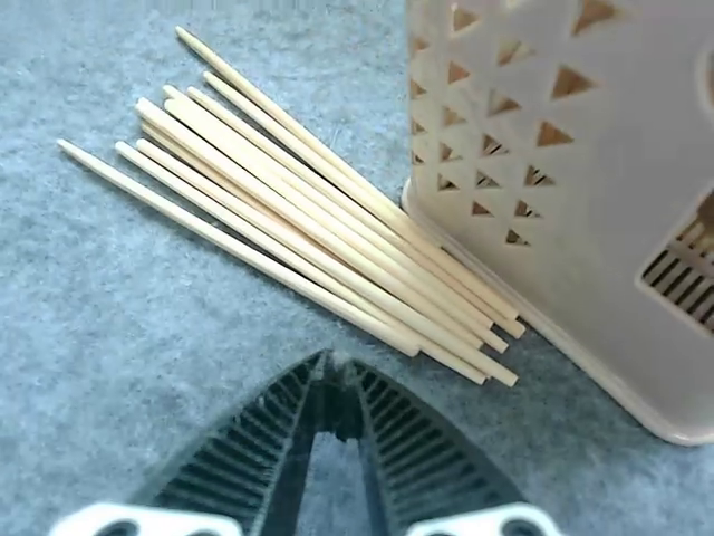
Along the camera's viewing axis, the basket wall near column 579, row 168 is 12.0 centimeters out.
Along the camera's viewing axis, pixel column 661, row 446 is 16.1 centimeters out.
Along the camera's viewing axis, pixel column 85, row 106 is 25.0 centimeters out.
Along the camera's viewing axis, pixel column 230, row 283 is 19.6 centimeters out.
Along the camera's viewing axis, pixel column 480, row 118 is 13.8 centimeters out.
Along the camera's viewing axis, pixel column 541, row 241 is 15.2 centimeters out.
